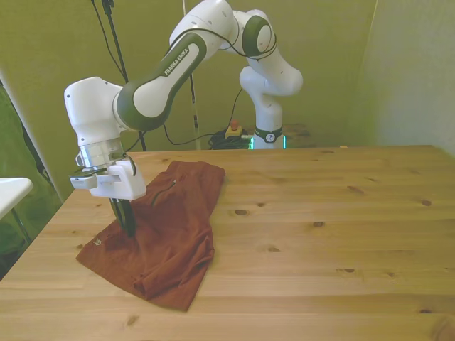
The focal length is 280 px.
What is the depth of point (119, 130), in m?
0.598
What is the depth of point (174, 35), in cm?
62.2
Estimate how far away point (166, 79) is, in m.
0.550
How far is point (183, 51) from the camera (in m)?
0.578
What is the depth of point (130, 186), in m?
0.540
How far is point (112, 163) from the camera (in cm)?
55.9
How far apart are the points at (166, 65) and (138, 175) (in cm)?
22.7
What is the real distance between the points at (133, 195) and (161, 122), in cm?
15.5
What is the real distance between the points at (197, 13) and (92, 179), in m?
0.461
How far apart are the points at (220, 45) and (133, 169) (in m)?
0.474
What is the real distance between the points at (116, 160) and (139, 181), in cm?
6.7
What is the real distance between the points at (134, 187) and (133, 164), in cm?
4.5
